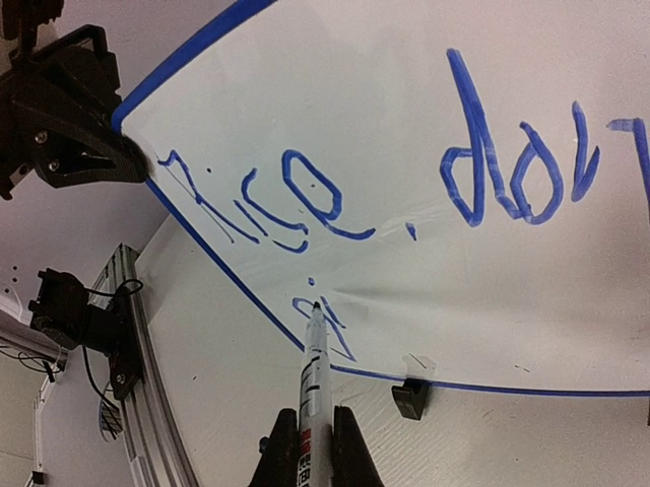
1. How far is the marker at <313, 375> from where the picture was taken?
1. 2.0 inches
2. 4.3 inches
2
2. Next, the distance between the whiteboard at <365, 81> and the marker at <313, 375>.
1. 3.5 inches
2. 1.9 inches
1
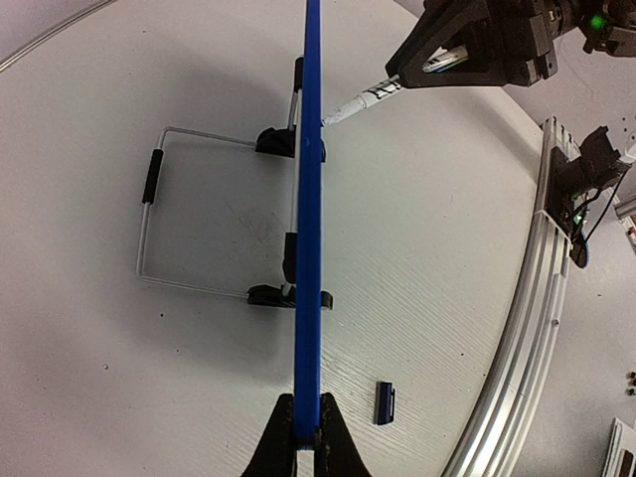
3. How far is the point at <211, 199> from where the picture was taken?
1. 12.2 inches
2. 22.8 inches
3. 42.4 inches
1
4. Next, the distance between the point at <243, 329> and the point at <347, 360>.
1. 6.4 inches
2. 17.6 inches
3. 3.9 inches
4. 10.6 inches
3
